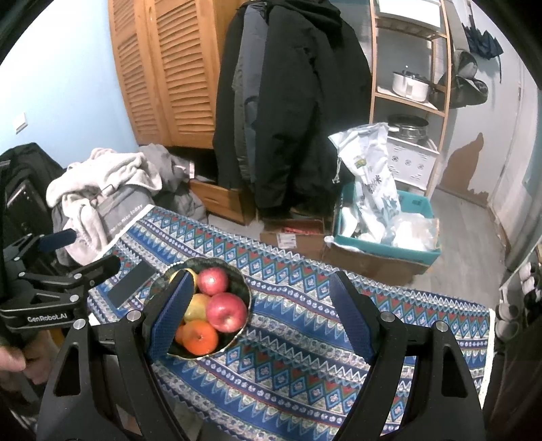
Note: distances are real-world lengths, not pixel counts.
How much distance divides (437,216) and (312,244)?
969 mm

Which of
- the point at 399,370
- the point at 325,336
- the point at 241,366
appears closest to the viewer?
the point at 399,370

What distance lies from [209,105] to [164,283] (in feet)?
2.104

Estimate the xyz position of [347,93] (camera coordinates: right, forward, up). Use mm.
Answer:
(263, 523, 389)

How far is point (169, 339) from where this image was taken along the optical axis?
7.4 centimetres

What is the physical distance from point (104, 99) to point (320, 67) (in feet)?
3.699

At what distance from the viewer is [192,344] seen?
0.956 feet

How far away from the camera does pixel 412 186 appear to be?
25.18 inches

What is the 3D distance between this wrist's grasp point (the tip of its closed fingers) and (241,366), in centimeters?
27.8

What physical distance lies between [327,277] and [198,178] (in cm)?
88.0

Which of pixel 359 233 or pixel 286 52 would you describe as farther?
pixel 359 233

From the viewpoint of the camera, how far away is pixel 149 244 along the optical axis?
55.9cm

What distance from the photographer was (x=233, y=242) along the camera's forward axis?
531mm

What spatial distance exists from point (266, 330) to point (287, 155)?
477mm

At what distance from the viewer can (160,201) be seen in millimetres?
901

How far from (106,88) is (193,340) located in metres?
1.297

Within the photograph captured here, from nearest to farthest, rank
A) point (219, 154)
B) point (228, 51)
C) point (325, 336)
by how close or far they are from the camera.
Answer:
point (325, 336) < point (228, 51) < point (219, 154)

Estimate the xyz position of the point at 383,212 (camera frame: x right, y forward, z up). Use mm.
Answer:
(357, 542, 20)

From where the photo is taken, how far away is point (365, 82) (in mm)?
585

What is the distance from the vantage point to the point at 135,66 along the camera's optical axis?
681 mm

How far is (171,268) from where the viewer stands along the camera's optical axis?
0.453 m

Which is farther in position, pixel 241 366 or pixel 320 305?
pixel 320 305

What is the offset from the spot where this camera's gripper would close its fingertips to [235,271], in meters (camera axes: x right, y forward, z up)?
(-0.059, 0.306, -0.074)

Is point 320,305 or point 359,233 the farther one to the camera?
point 359,233

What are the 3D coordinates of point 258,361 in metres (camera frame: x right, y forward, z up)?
(-0.006, 0.306, -0.247)

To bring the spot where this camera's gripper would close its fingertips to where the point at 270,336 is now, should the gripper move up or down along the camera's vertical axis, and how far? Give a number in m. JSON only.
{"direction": "down", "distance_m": 0.177}

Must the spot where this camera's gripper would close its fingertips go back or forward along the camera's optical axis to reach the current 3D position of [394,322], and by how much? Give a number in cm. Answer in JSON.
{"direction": "back", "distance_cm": 6.3}
